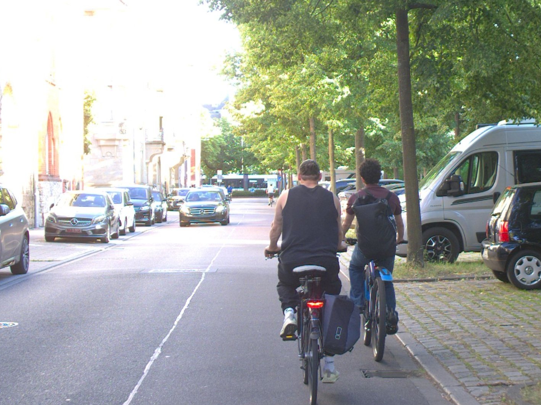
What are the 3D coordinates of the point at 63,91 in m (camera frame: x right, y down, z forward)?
(-7.74, -4.12, 48.94)

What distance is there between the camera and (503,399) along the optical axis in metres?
9.33

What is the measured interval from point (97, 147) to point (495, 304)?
51.3 m

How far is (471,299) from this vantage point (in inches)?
644

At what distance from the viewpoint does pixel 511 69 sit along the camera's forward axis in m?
19.8

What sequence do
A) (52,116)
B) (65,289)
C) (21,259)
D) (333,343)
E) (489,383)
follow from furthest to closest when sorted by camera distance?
(52,116), (21,259), (65,289), (489,383), (333,343)

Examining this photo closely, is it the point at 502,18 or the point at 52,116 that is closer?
the point at 502,18

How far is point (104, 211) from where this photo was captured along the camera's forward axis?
3650cm

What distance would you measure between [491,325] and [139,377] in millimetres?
4590

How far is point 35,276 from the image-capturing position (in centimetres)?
2245

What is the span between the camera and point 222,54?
57.0 metres

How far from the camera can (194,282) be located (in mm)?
19928

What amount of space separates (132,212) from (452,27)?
2287cm

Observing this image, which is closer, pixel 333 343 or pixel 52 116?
pixel 333 343

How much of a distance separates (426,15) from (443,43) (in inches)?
57.3

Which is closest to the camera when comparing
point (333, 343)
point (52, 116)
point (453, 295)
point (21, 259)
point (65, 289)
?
point (333, 343)

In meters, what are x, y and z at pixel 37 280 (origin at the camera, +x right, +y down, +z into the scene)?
(-3.75, 1.25, 21.12)

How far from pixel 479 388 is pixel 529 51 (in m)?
10.6

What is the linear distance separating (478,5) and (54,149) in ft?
95.7

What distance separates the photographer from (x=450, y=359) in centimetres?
1145

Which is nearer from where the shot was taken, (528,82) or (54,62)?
(528,82)

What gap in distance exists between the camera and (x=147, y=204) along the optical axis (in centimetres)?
5121

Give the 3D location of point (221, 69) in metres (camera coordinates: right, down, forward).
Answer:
(-2.24, -6.01, 59.10)
